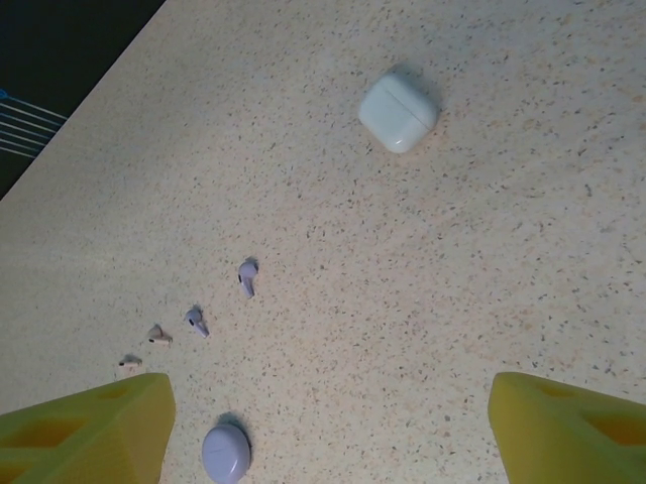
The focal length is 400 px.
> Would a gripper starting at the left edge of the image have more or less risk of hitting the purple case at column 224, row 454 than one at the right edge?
more
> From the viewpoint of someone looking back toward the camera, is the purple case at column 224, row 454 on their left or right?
right
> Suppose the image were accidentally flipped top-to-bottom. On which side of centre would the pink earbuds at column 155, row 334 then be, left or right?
left
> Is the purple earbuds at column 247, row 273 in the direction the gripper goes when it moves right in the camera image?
no
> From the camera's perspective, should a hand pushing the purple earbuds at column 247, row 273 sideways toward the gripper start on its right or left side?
left
